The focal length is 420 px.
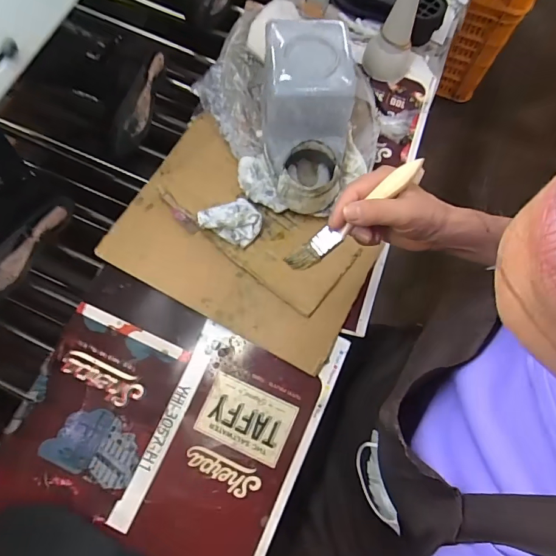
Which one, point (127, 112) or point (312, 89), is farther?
point (127, 112)

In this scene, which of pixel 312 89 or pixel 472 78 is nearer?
pixel 312 89

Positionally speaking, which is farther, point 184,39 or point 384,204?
point 184,39

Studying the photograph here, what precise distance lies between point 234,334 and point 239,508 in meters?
0.195

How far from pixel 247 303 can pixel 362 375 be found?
202mm

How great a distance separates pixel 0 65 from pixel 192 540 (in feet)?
1.597

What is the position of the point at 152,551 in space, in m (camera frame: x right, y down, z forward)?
(-0.138, 0.301, 0.458)

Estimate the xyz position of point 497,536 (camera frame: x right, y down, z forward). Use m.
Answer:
(0.100, 0.118, 0.189)

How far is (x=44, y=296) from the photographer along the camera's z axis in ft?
1.899

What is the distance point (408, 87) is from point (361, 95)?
10.6cm

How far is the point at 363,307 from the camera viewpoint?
1.753ft

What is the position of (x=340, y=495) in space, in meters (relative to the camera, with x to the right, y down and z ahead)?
(0.087, 0.305, 0.583)

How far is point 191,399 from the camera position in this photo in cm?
50.2

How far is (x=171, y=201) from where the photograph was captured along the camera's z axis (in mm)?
548

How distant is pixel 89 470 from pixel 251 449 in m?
0.188

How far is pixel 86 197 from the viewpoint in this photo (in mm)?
620

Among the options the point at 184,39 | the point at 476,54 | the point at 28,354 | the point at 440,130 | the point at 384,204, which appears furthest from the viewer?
the point at 440,130

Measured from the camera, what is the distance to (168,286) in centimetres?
52.3

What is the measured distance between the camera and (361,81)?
1.934ft

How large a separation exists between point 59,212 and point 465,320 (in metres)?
0.526

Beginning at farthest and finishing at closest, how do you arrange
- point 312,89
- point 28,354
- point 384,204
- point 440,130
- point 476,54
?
point 440,130 > point 476,54 > point 28,354 > point 312,89 > point 384,204

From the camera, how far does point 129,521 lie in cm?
46.5

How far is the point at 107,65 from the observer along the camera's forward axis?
618 mm
